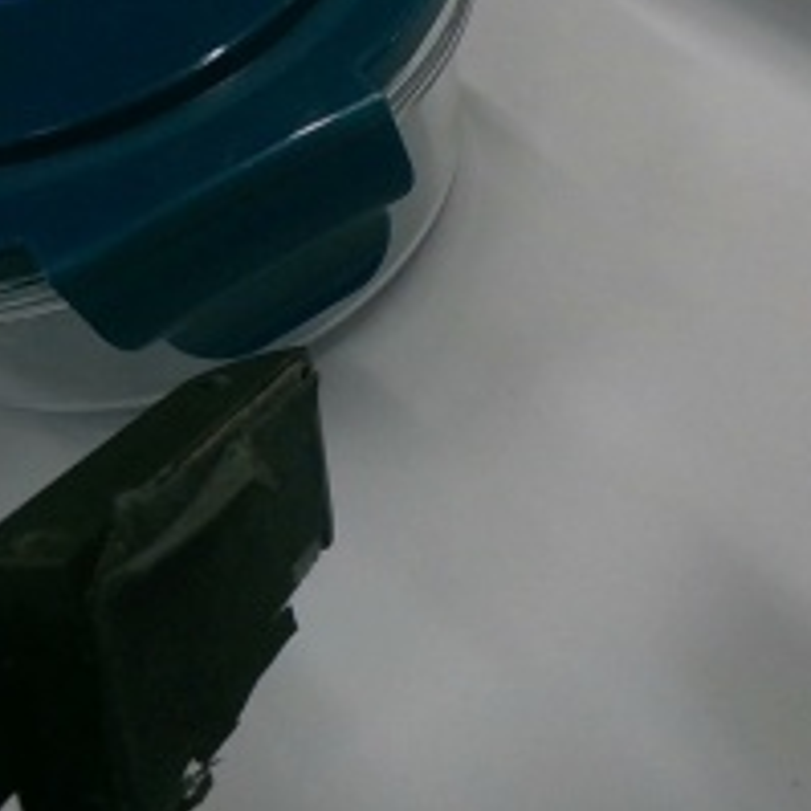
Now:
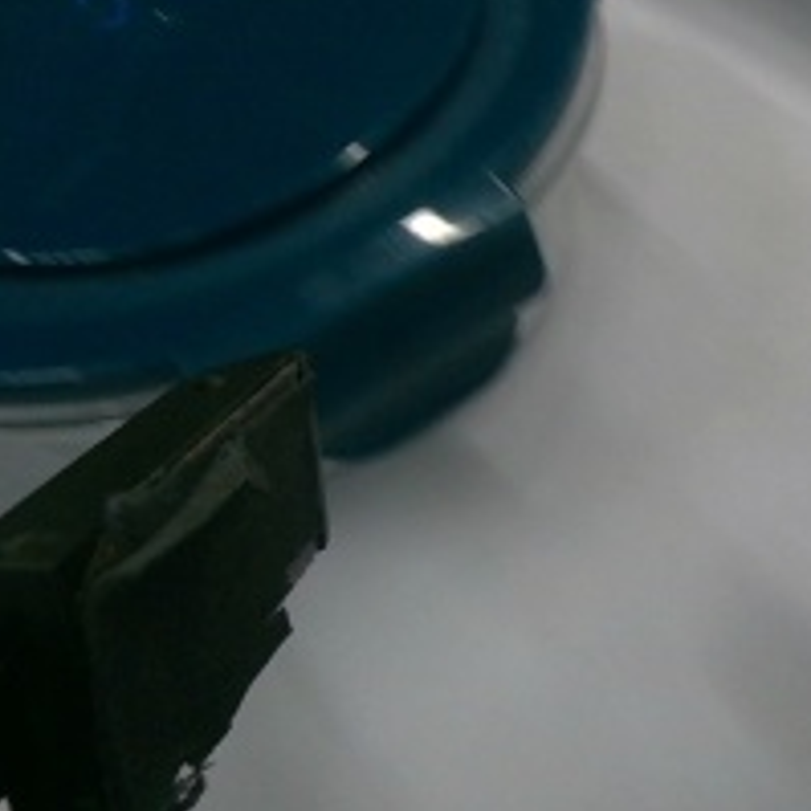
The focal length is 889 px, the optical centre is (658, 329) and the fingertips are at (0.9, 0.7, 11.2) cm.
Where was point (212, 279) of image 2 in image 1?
[72, 175]
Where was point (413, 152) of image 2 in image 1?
[274, 53]
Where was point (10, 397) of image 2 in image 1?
out of view
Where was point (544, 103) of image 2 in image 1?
[409, 9]
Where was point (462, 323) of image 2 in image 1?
[325, 220]
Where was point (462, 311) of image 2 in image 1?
[325, 208]
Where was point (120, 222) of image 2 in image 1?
out of view
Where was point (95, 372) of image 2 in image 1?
out of view
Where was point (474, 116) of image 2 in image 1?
[337, 17]
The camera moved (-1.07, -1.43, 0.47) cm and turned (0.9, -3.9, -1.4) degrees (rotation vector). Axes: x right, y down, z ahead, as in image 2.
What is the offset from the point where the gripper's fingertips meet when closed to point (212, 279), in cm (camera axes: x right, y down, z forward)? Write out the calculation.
Same point in image 1: (72, 175)
Lens distortion: small
Corrected for the turn = (72, 175) rotated by (-0.9, 3.9, 1.4) degrees = (160, 182)
Shift in y = 182 - 279 = -97 px
Pixels from centre = 182 - 329 = -147 px
Depth = (focal length * move down - pixels from centre * move ahead) / shift = (889 * (-1.43) - (-147) * 0.47) / (-97) = (-1271.27 - (-69.09)) / (-97) = -1202.18 / (-97) = 12.4 cm
Right of the camera = (x - centre x) * depth / focal length = (212 - 658) * 12.4 / 889 = -6.2 cm
Down from the camera = (y - centre y) * depth / focal length = (279 - 329) * 12.4 / 889 = -0.7 cm
Offset = (right, down, depth) - fingertips = (-6.2, -0.7, 12.4) - (0.9, 0.7, 11.2) = (-7.1, -1.4, 1.2) cm
Is that point where the fingertips would close? no
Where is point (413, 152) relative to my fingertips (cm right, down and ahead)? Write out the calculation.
Same point in image 1: (274, 53)
Lens distortion: small
Corrected for the turn = (274, 53) rotated by (-0.9, 3.9, 1.4) degrees = (352, 67)
Shift in y = 67 - 152 = -85 px
Pixels from centre = 67 - 329 = -262 px
Depth = (focal length * move down - pixels from centre * move ahead) / shift = (889 * (-1.43) - (-262) * 0.47) / (-85) = (-1271.27 - (-123.14)) / (-85) = -1148.13 / (-85) = 13.5 cm
Right of the camera = (x - centre x) * depth / focal length = (413 - 658) * 13.5 / 889 = -3.7 cm
Down from the camera = (y - centre y) * depth / focal length = (152 - 329) * 13.5 / 889 = -2.7 cm
Offset = (right, down, depth) - fingertips = (-3.7, -2.7, 13.5) - (0.9, 0.7, 11.2) = (-4.6, -3.4, 2.3) cm
Is that point where the fingertips would close? no
